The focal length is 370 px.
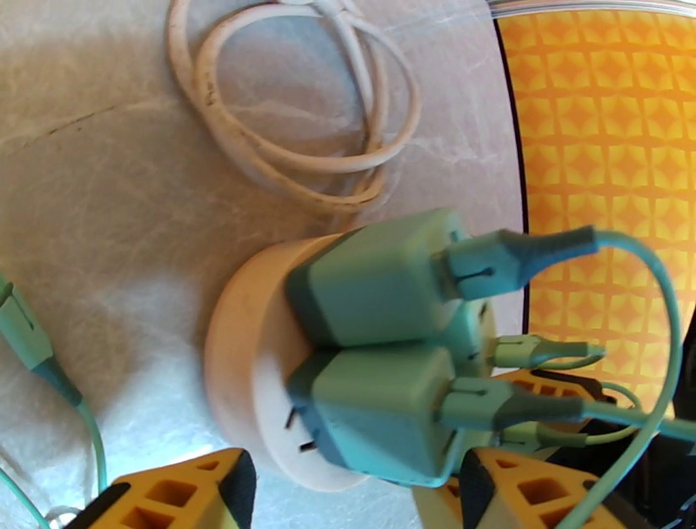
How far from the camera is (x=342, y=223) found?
176 mm

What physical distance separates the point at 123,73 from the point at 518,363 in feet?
0.568

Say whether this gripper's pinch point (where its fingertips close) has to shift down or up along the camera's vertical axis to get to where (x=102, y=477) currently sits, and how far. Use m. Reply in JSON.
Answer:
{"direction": "down", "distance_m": 0.020}

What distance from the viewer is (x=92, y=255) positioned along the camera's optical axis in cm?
9.0

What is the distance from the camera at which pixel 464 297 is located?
0.091m

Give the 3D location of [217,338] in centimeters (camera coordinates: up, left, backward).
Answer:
(-1.9, 4.3, -11.3)

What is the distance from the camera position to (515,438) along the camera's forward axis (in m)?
0.124

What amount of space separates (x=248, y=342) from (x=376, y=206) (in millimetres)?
118

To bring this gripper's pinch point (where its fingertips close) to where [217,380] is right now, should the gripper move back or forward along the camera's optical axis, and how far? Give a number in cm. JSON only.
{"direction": "forward", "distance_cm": 2.1}

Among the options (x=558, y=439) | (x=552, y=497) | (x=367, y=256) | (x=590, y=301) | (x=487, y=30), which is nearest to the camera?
(x=552, y=497)

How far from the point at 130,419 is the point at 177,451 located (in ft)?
0.077

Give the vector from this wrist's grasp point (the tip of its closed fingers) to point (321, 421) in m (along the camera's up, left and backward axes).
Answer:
(0.006, 0.011, -0.013)

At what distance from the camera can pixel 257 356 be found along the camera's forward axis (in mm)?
101

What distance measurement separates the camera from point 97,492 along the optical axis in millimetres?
85

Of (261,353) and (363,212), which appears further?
(363,212)

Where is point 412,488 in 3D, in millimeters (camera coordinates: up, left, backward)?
(-76, -22, -115)

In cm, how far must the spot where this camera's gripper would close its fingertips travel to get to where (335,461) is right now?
2.6

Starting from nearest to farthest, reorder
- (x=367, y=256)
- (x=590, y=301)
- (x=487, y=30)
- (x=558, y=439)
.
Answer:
1. (x=367, y=256)
2. (x=558, y=439)
3. (x=487, y=30)
4. (x=590, y=301)

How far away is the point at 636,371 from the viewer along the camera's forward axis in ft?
1.454

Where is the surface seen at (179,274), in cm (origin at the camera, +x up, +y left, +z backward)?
(0.1, 5.8, -11.5)

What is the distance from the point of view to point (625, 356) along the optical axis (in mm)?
454

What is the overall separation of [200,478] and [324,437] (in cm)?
4.6

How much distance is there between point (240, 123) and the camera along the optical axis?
12.5cm

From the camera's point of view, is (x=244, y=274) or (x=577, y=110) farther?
(x=577, y=110)

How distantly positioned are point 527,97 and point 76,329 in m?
0.597

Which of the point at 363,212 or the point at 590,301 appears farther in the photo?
the point at 590,301

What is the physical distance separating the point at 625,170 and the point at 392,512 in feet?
1.720
